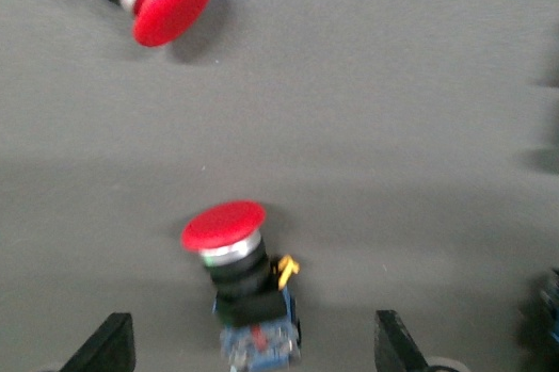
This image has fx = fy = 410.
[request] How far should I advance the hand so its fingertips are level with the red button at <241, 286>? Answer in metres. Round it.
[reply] 0.02
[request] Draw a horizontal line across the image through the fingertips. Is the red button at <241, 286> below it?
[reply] no
